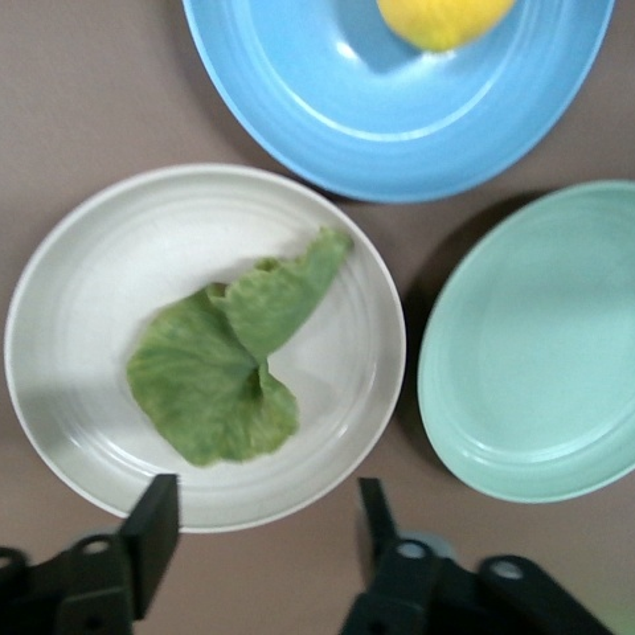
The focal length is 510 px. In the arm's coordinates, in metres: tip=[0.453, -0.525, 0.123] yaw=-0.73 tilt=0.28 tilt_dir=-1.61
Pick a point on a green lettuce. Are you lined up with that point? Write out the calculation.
Green lettuce: at (229, 365)
Going straight down, the gripper lands at: (240, 378)
Gap right in the picture ≈ -0.005 m
Gap up in the picture ≈ 0.007 m
Picture right, in the arm's axes = (cos(yaw), sin(yaw)) = (cos(-0.73), sin(-0.73)) = (0.745, -0.667)
Picture up, in the arm's axes = (-sin(yaw), cos(yaw)) = (0.667, 0.745)
Move = gap right · picture right + gap up · picture up = -0.005 · (0.745, -0.667) + 0.007 · (0.667, 0.745) = (0.001, 0.009) m
New position = tip + move = (0.453, -0.525) + (0.001, 0.009) = (0.454, -0.516) m
Distance to move = √(0.001² + 0.009²) = 0.009 m
Lined up (within 0.02 m)? 0.009 < 0.02, so yes
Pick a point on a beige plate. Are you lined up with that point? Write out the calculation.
Beige plate: at (98, 303)
Going straight down, the gripper lands at: (240, 378)
Gap right in the picture ≈ -0.067 m
Gap up in the picture ≈ 0.043 m
Picture right, in the arm's axes = (cos(yaw), sin(yaw)) = (cos(-0.73), sin(-0.73)) = (0.745, -0.667)
Picture up, in the arm's axes = (-sin(yaw), cos(yaw)) = (0.667, 0.745)
Move = gap right · picture right + gap up · picture up = -0.067 · (0.745, -0.667) + 0.043 · (0.667, 0.745) = (-0.021, 0.077) m
New position = tip + move = (0.453, -0.525) + (-0.021, 0.077) = (0.432, -0.448) m
Distance to move = √((-0.021)² + 0.077²) = 0.080 m
Lined up (within 0.02 m)? 0.080 ≥ 0.02, so no
